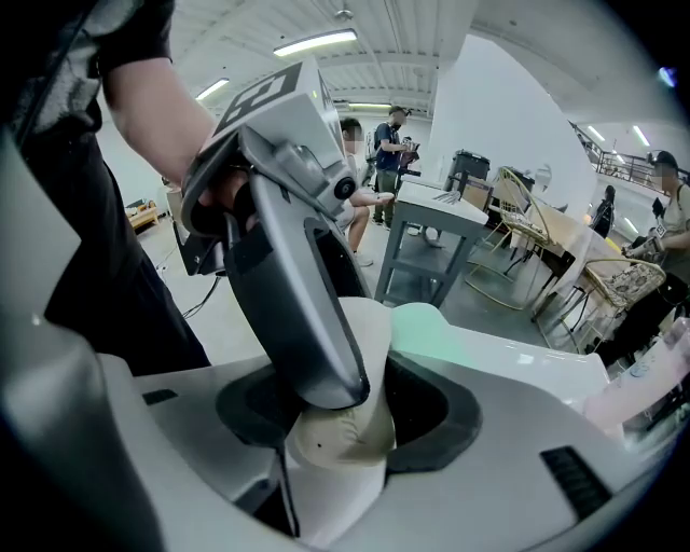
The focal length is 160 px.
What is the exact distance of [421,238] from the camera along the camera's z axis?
3.722 feet

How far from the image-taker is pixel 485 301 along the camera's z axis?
83.9 centimetres

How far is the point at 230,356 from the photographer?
2.722ft

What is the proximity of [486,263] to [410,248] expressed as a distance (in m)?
0.886

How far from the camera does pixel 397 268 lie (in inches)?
33.25

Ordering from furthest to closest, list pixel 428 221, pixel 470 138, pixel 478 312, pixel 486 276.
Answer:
pixel 470 138
pixel 486 276
pixel 478 312
pixel 428 221

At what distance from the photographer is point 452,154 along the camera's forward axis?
1882mm

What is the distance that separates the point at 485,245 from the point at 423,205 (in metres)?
1.523

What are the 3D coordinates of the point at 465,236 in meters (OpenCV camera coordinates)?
(0.523, -0.151, 0.624)

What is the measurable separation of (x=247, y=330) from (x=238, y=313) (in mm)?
185

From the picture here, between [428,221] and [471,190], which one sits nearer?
[428,221]

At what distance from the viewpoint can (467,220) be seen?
1.922 ft

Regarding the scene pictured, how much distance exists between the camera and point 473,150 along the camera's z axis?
70.94 inches

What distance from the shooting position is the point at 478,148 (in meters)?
1.768

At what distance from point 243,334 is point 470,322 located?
1365 millimetres

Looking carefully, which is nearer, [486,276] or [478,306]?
[478,306]

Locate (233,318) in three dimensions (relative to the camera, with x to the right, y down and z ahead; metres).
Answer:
(-0.816, 0.345, 1.014)
